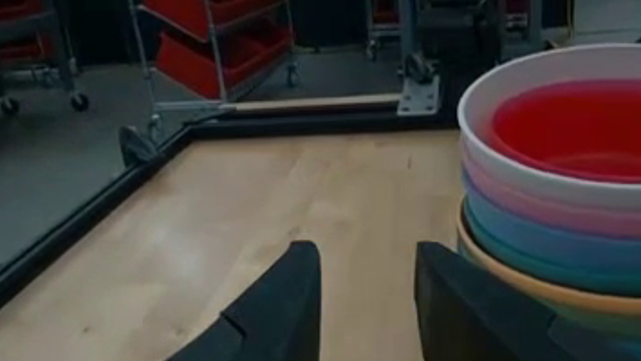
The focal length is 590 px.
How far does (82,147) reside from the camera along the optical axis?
3.239 meters

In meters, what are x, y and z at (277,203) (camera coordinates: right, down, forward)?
(-0.043, 0.022, 0.573)

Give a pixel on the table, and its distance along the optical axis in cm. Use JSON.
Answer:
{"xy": [278, 215], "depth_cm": 54.6}

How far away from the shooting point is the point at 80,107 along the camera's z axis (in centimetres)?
403.7

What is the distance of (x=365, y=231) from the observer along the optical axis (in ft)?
1.628

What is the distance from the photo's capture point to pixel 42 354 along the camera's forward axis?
1.300 feet

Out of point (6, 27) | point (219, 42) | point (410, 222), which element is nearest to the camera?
point (410, 222)

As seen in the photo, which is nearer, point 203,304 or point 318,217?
point 203,304

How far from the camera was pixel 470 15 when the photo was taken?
653 millimetres

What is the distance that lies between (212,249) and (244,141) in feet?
0.905

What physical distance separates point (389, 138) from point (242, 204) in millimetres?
216

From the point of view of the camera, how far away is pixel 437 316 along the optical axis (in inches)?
3.64

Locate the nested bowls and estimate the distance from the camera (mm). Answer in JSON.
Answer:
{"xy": [640, 199], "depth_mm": 223}

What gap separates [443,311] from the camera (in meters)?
0.090

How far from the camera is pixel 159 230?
0.549 metres

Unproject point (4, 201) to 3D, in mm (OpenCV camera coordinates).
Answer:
(-1436, 94, 2640)

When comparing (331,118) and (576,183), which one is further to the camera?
(331,118)

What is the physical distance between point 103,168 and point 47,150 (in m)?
0.595

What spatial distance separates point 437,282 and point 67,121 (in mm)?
4042
